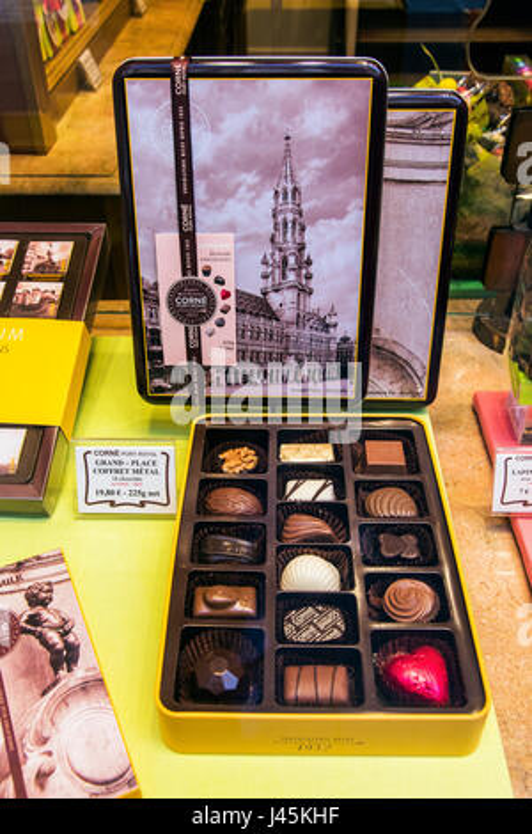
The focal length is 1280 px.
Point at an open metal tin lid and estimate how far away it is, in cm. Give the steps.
Position in the image: (263, 212)
Endpoints: (238, 393), (263, 59)
Size in pixels = sqrt((263 - 238)^2 + (393 - 59)^2) = 335 px
Physical size ≈ 19.0 cm
Distance = focal length * physical size / size in pixels = 1280 * 19.0 / 335 = 72.6 cm
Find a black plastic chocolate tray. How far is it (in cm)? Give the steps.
Position in the image: (343, 556)
Endpoints: (179, 531), (467, 620)
Size in pixels = sqrt((467 - 179)^2 + (620 - 531)^2) = 301 px
Physical size ≈ 16.2 cm
Distance = focal length * physical size / size in pixels = 1280 * 16.2 / 301 = 68.9 cm
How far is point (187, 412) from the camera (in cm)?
79.3
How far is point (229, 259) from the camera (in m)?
0.739
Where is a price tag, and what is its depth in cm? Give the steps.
Position in the image: (126, 479)
Endpoints: (77, 476), (174, 481)
Size in pixels = sqrt((174 - 77)^2 + (481 - 476)^2) = 97 px
Physical size ≈ 5.6 cm
Distance = focal length * physical size / size in pixels = 1280 * 5.6 / 97 = 73.9 cm
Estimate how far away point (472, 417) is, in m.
0.837
